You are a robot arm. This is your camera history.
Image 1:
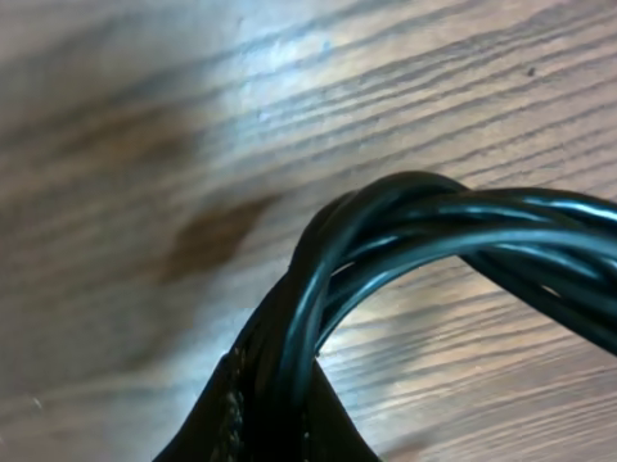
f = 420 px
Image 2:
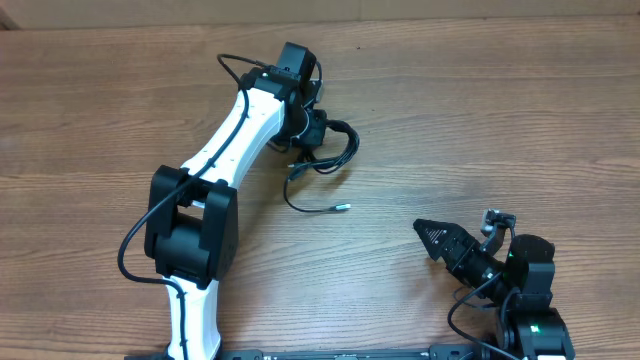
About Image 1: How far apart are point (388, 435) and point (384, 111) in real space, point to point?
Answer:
14.6 cm
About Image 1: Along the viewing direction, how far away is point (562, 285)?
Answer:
8.7 cm
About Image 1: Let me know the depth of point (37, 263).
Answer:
13.3 cm
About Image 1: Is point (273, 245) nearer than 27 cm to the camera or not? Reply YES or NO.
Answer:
YES
